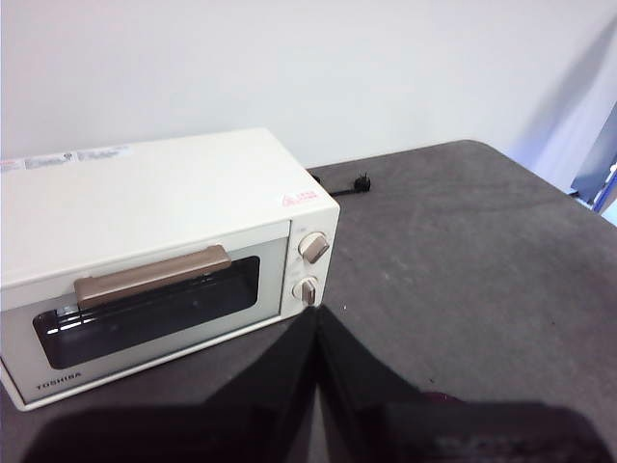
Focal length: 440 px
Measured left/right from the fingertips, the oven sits 14 cm left.
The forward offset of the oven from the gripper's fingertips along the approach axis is 27 cm.
